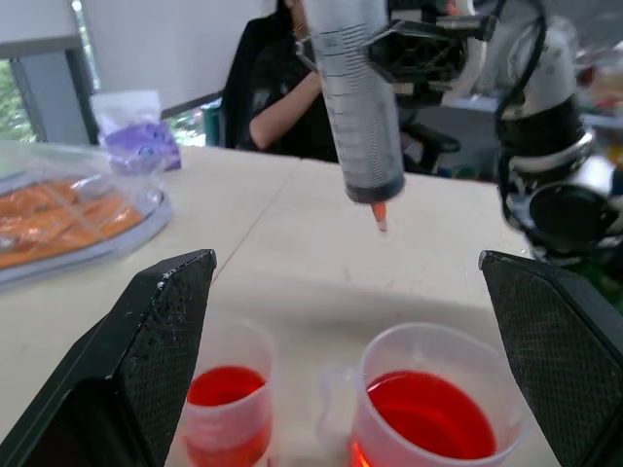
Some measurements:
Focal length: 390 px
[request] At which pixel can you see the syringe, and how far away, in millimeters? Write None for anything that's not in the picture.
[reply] (357, 106), 248 mm
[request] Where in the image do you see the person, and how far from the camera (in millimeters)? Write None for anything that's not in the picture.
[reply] (283, 98), 987 mm
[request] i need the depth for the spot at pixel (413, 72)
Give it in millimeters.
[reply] 219
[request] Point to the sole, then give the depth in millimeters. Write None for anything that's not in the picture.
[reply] None
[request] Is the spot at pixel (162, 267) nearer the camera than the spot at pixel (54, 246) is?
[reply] yes
